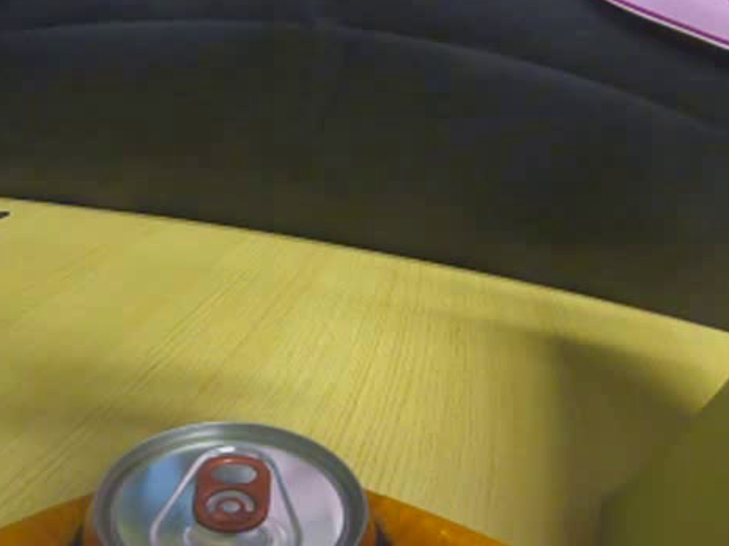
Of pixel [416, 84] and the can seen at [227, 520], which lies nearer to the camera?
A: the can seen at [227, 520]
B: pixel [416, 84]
A
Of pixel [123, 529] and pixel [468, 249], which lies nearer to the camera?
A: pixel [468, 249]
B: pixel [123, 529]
B
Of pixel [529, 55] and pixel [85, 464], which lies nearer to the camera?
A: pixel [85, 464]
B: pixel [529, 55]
A
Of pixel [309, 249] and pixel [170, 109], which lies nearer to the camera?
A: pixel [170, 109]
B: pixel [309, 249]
A
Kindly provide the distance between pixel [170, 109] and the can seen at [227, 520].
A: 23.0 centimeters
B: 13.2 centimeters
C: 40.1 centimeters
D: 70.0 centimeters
C
